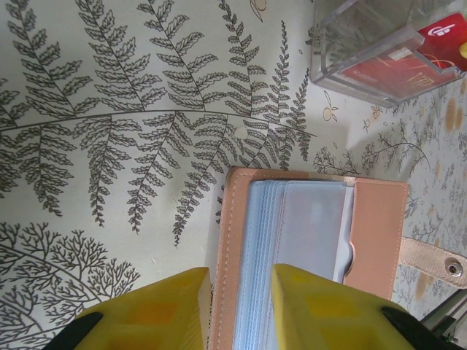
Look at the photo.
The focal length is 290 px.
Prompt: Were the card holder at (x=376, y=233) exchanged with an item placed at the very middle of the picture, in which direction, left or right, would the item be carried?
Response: right

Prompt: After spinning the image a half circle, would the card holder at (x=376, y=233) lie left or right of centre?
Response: left

